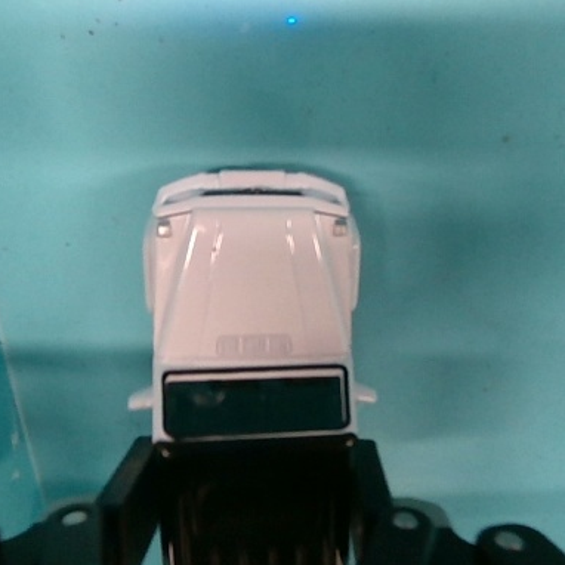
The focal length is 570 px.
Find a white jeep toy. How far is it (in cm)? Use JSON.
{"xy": [252, 252], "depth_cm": 12.6}
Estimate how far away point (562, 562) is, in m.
0.101
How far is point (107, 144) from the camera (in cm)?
14.8
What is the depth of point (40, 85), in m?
0.142
